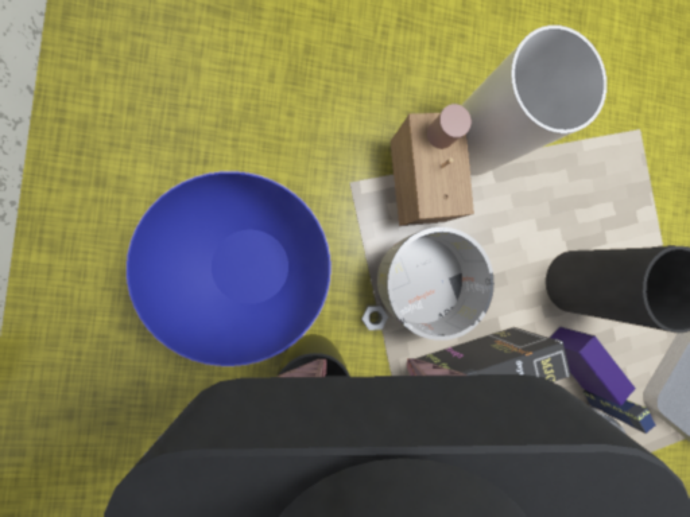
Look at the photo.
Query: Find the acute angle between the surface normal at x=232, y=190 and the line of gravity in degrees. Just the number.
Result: 65
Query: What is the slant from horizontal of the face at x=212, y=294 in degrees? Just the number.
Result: 39
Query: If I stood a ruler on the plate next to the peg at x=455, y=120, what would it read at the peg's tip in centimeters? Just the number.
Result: 2.7
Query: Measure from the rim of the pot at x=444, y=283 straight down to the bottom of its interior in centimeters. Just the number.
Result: 4.8
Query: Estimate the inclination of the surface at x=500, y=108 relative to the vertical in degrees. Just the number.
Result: 1
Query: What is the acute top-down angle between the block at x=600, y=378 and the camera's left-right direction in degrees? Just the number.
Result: 49
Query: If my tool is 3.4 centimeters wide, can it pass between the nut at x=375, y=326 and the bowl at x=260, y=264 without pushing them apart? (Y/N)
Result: Y
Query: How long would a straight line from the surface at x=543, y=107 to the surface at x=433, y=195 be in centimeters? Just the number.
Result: 15.7
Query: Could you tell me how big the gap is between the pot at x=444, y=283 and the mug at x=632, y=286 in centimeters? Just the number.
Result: 11.3
